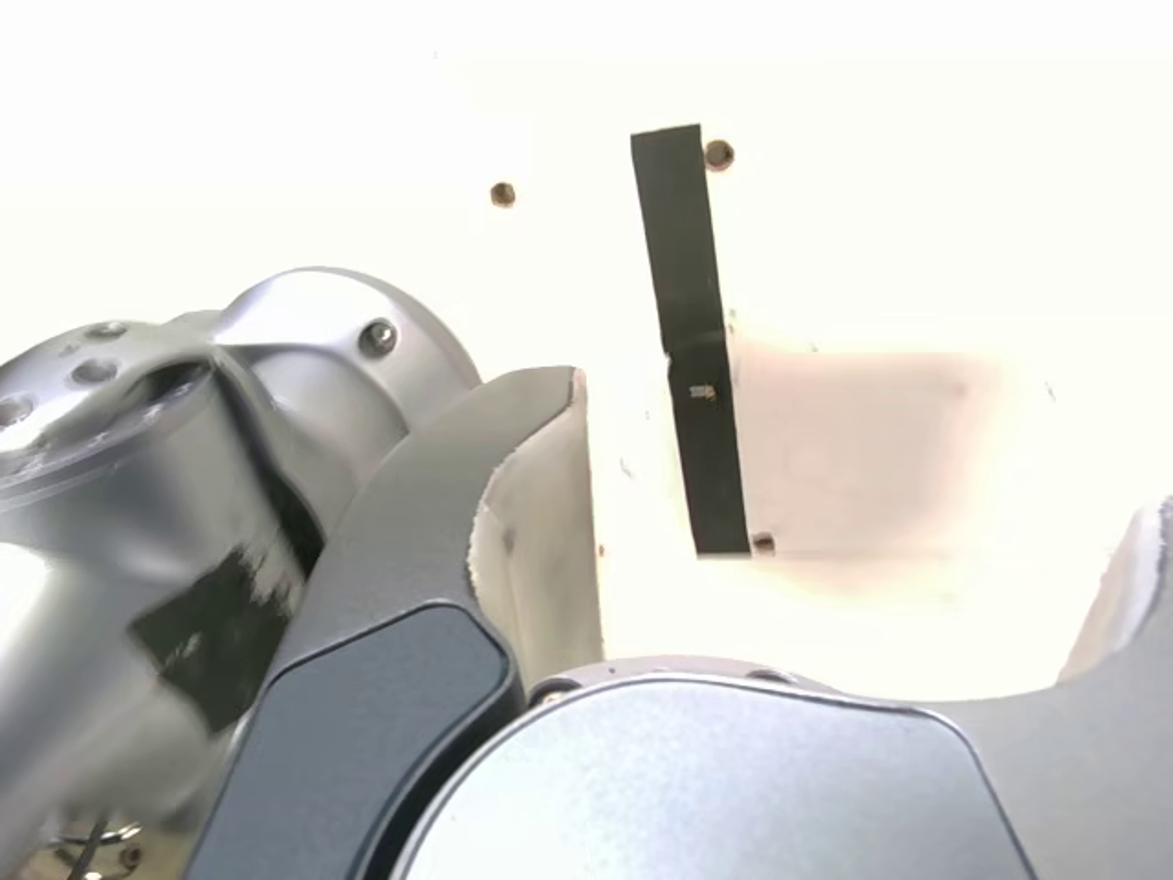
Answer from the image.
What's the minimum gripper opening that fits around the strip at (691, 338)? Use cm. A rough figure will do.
The strip at (691, 338) has a width of 2 centimetres.
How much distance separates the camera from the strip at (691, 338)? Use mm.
Along the camera's viewing axis, the strip at (691, 338) is 226 millimetres out.
